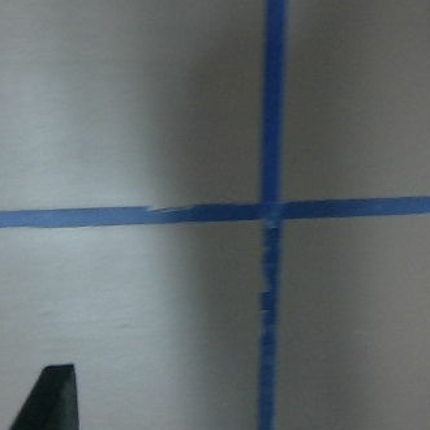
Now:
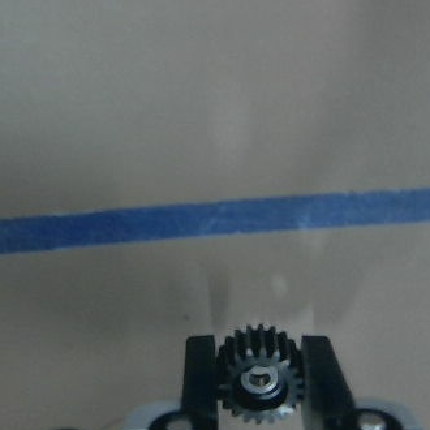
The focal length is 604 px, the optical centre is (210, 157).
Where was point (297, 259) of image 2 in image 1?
out of view
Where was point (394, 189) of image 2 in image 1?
out of view
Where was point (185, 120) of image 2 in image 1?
out of view
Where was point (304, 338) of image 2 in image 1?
out of view
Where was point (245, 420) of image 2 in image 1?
on the gripper
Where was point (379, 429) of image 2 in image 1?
on the gripper
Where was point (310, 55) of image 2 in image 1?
out of view
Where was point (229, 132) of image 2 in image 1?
out of view
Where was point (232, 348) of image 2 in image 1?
on the gripper
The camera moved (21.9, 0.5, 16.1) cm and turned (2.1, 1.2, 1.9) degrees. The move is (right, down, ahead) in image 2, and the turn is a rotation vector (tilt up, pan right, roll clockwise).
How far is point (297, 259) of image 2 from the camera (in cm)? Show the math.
In image 1: out of view, so can't triangulate
Depth ≈ 17.1 cm
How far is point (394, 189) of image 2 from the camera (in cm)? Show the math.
In image 1: out of view, so can't triangulate
Depth ≈ 16.6 cm
